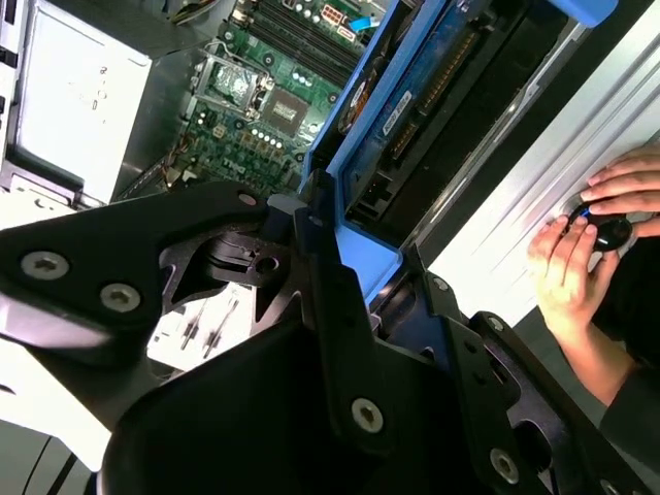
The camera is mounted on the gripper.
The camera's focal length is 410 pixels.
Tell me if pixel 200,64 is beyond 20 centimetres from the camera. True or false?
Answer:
True
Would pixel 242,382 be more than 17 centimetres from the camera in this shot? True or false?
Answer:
False
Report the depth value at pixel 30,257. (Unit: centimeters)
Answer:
6.6 centimetres
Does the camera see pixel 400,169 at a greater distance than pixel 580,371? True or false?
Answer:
False
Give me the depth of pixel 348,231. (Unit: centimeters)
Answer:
13.3 centimetres
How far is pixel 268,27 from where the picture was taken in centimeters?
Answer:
39.0 centimetres
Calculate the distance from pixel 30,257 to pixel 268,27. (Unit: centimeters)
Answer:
38.7 centimetres
